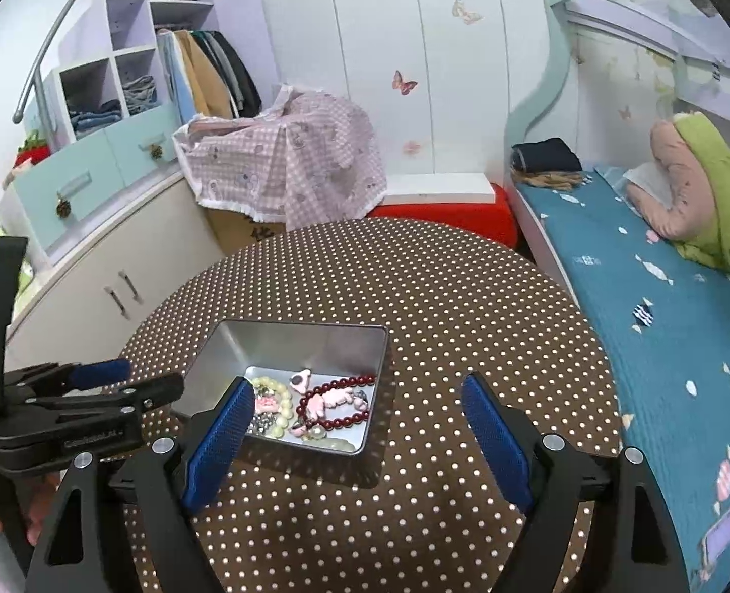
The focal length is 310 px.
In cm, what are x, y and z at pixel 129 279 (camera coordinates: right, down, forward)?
(-71.5, -5.4, 74.9)

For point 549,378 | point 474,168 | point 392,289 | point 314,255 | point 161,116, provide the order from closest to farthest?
1. point 549,378
2. point 392,289
3. point 314,255
4. point 161,116
5. point 474,168

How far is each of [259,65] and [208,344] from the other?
1.617m

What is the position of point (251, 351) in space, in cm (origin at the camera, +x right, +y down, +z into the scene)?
(-10.3, 5.0, 26.6)

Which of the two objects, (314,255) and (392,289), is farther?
(314,255)

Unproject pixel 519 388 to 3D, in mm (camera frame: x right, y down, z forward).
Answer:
(128, 75, 228)

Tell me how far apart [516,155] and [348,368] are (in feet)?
4.539

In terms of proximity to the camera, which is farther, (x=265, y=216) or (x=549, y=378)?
(x=265, y=216)

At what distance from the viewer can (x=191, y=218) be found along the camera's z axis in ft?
3.317

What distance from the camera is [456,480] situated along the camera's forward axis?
0.181m

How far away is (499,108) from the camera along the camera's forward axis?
124.9cm

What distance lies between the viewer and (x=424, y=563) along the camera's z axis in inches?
5.47

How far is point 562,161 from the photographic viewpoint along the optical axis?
3.629 ft

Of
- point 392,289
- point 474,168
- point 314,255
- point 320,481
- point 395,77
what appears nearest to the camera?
point 320,481

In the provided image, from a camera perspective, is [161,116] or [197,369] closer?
[197,369]

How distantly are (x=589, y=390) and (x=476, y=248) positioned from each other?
0.237m

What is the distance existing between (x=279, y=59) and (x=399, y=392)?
1694 millimetres

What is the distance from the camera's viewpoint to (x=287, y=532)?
16.4 cm

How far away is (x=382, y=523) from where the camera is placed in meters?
0.166

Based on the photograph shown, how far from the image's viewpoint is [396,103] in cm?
134.6

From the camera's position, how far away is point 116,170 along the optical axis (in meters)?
0.727

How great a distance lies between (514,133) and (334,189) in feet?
3.217

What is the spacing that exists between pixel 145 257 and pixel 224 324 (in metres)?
0.826
